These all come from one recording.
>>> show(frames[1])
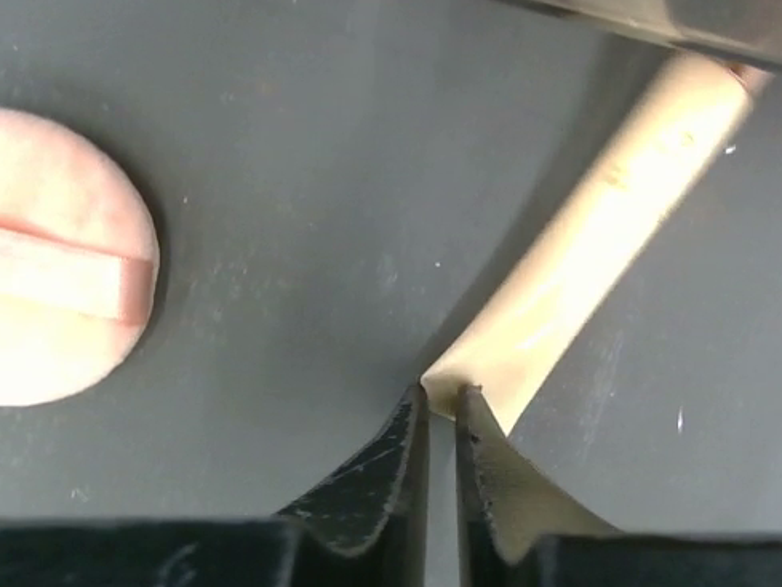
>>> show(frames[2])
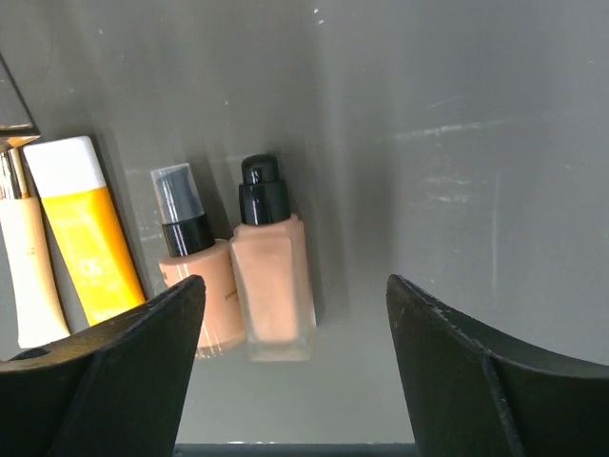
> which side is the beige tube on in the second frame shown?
Left
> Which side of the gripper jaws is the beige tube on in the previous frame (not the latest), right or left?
Right
